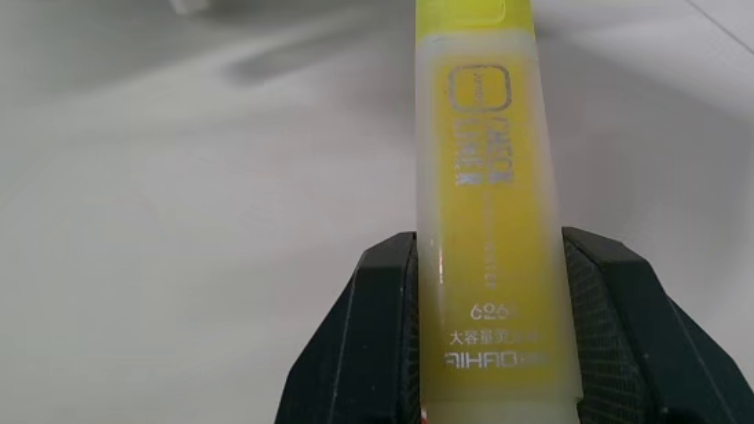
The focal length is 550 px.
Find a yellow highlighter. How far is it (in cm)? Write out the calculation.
Pixel: (485, 165)
Opposite edges: (417, 187), (552, 180)
Span in the image = sqrt((552 - 417)^2 + (187 - 180)^2) = 135 px
Real span: about 2.3 cm
Distance from the camera = focal length * real span / span in the image = 550 * 2.3 / 135 = 9.4 cm
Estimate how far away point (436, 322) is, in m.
0.080
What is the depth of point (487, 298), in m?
0.081
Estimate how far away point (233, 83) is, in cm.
19.2
